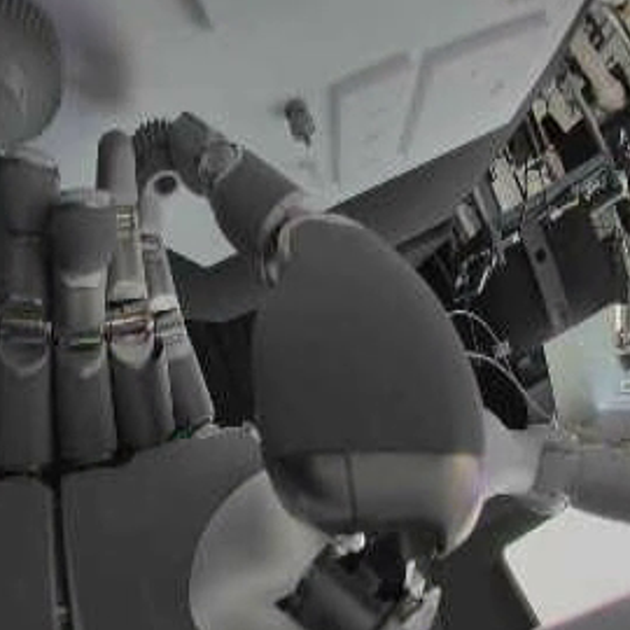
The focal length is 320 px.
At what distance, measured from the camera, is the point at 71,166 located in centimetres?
12.0

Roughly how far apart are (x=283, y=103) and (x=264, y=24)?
59mm

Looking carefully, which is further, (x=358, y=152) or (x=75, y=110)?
(x=358, y=152)

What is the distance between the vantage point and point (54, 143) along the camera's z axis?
10.2 cm

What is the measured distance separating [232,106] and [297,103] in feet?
0.122

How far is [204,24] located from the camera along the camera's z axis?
9.3 cm

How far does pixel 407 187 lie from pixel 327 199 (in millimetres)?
140

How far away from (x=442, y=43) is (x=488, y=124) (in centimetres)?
18.4

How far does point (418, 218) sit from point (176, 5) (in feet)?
1.836

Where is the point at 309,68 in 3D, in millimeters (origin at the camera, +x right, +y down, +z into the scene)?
(2, -98, 140)

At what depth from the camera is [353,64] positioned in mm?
148

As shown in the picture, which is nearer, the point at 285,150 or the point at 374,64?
the point at 374,64

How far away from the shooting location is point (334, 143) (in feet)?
0.703

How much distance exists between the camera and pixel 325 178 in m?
0.265

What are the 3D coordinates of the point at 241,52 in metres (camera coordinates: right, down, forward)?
(-0.027, -0.091, 0.114)

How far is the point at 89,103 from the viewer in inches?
3.77

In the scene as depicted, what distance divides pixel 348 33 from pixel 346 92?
37mm

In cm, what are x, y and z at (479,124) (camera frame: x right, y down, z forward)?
(17.7, -14.3, 28.5)

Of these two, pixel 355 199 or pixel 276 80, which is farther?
pixel 355 199

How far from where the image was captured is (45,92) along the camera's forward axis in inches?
2.58

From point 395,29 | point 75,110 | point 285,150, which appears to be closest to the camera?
point 75,110

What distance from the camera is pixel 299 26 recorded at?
11.2 cm

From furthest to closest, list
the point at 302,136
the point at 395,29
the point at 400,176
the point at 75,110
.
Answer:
the point at 400,176, the point at 302,136, the point at 395,29, the point at 75,110
